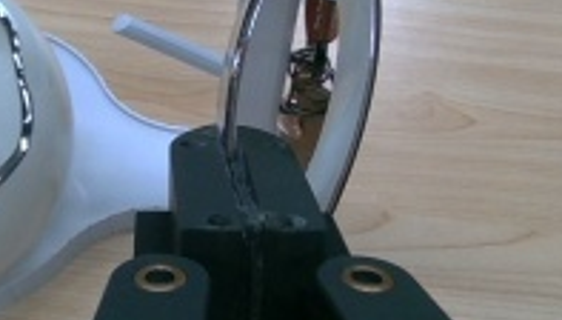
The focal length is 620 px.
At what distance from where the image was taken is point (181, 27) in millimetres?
353

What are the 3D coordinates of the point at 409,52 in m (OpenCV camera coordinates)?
(0.069, -0.060, 0.360)

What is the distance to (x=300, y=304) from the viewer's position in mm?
83

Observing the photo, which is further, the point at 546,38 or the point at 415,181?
the point at 546,38

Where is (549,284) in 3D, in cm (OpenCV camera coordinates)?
(11.2, 5.3, 28.8)

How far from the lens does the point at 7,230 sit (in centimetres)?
19.3

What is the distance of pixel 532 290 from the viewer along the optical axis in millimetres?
285

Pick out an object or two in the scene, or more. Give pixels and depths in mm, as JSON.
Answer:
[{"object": "small brownish trinket", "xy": [312, 72], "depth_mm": 224}]

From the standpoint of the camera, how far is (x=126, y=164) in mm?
279

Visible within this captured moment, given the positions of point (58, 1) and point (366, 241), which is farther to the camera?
point (58, 1)

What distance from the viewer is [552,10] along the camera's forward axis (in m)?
0.392

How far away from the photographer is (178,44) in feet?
0.686

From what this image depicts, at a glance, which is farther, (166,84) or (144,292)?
(166,84)

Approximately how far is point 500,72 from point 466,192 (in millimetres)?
85

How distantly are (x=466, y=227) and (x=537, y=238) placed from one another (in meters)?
0.031

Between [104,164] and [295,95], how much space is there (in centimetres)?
10.0

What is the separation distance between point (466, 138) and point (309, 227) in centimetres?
26.1

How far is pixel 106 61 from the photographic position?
0.332m
